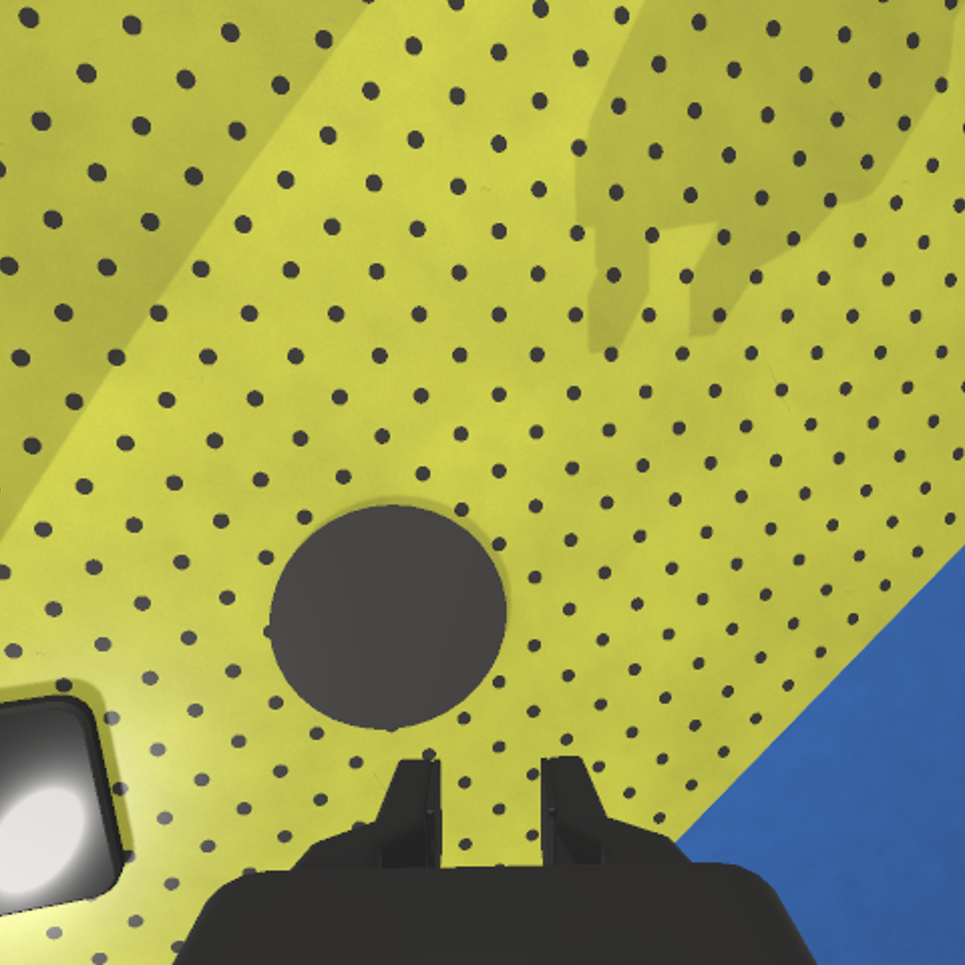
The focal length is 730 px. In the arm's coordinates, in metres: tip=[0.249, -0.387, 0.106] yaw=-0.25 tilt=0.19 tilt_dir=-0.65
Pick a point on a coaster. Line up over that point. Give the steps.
Coaster: pixel (387, 618)
Where the gripper would land: (433, 606)
Gap right in the image ≈ -0.018 m
Gap up in the image ≈ -0.003 m
Image right, in the arm's axes = (cos(yaw), sin(yaw)) = (cos(-0.25), sin(-0.25)) = (0.969, -0.247)
Image up, in the arm's axes = (-sin(yaw), cos(yaw)) = (0.247, 0.969)
Move = gap right · image right + gap up · image up = -0.018 · (0.969, -0.247) + (-0.003) · (0.247, 0.969) = (-0.018, 0.002) m
Target = tip + move = (0.249, -0.387) + (-0.018, 0.002) = (0.231, -0.385) m
Distance to move = √((-0.018)² + 0.002²) = 0.018 m
Already lined up (within 0.02 m)? 0.018 < 0.02, so yes
